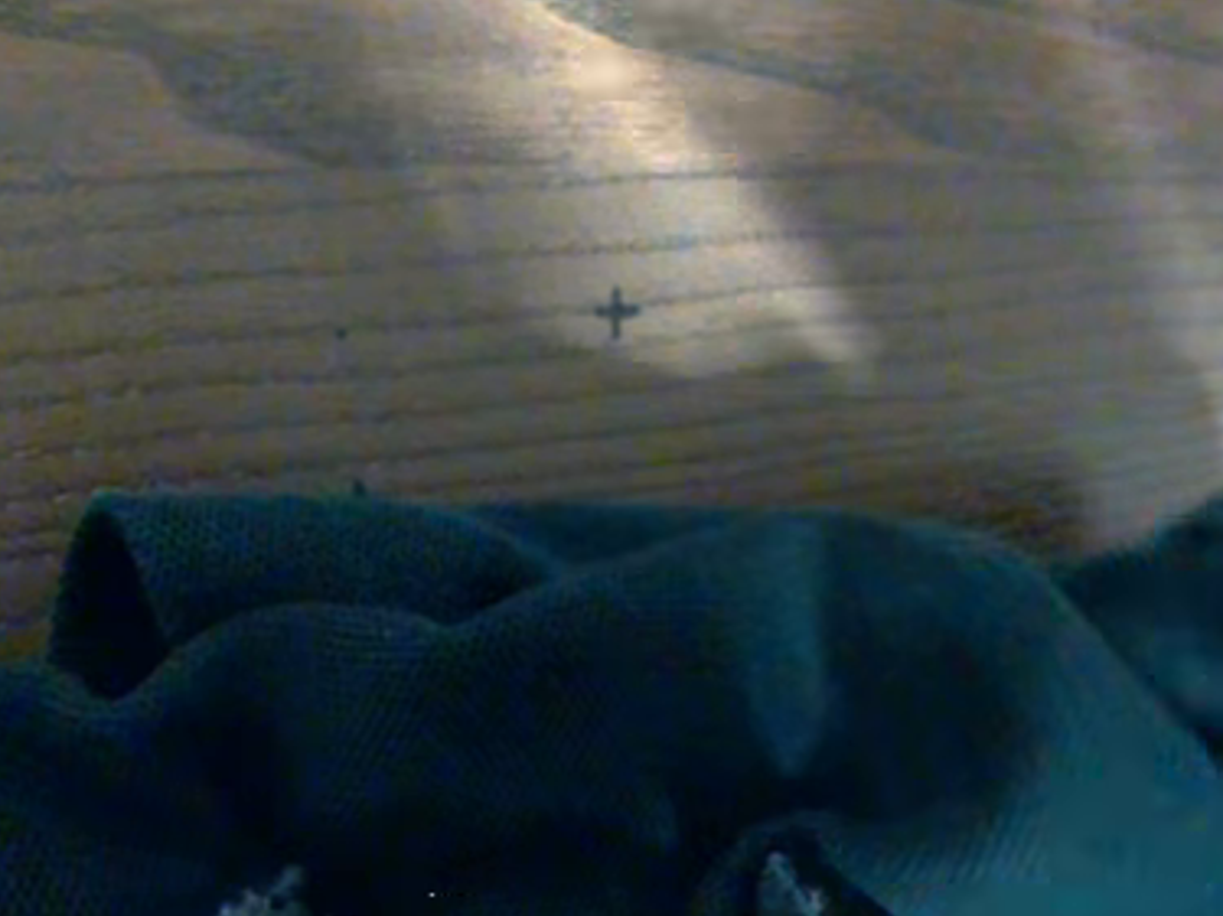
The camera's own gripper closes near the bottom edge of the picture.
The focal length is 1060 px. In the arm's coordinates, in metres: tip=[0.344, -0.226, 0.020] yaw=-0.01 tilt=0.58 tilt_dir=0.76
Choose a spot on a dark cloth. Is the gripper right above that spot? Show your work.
Dark cloth: pixel (487, 709)
Spot straight below the gripper: (528, 908)
Offset right in the image: about -0.004 m
Offset up in the image: about 0.019 m
Image right, in the arm's axes = (cos(yaw), sin(yaw)) = (cos(-0.01), sin(-0.01)) = (1.000, -0.010)
Image up, in the arm's axes = (-sin(yaw), cos(yaw)) = (0.010, 1.000)
Move = offset right * image right + offset up * image up = -0.004 * (1.000, -0.010) + 0.019 * (0.010, 1.000) = (-0.004, 0.019) m
Goal = tip + move = (0.344, -0.226) + (-0.004, 0.019) = (0.340, -0.207) m
Distance to move = sqrt((-0.004)^2 + 0.019^2) = 0.019 m
Lined up (within 0.02 m)? 0.019 < 0.02, so yes
